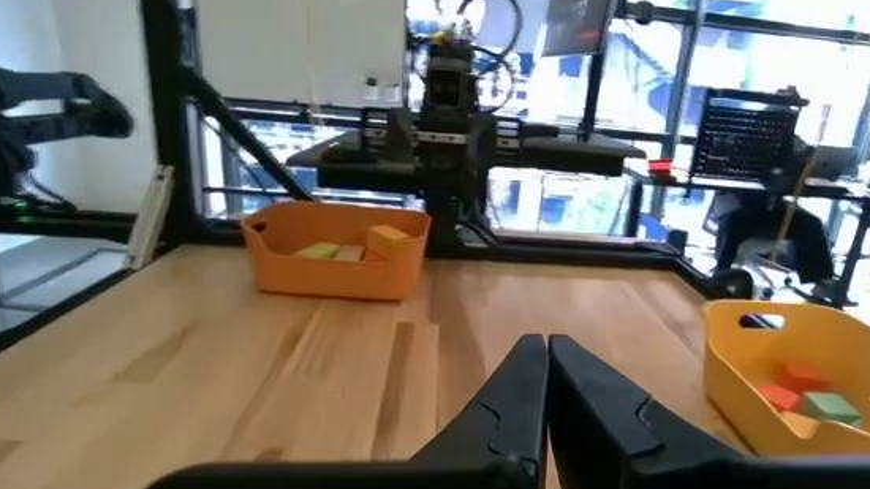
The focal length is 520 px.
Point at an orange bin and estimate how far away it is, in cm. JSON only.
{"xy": [293, 225], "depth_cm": 66.5}
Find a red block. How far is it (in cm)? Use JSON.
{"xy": [799, 377], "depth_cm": 44.7}
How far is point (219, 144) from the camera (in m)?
0.715
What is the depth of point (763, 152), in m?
2.306
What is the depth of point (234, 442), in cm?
34.9
